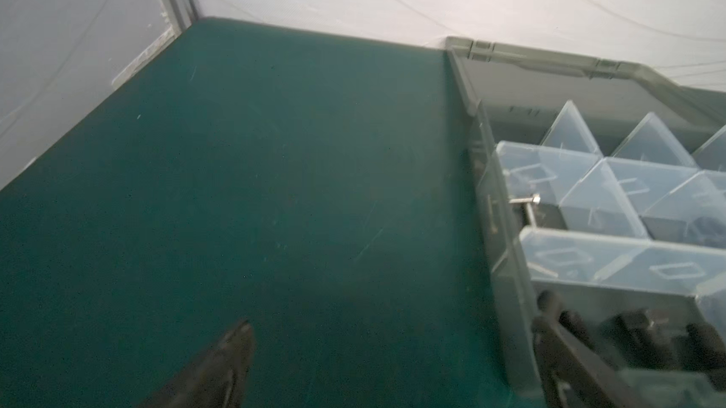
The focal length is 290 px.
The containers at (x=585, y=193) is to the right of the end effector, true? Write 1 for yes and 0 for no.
1
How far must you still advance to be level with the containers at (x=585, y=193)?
About 11 centimeters
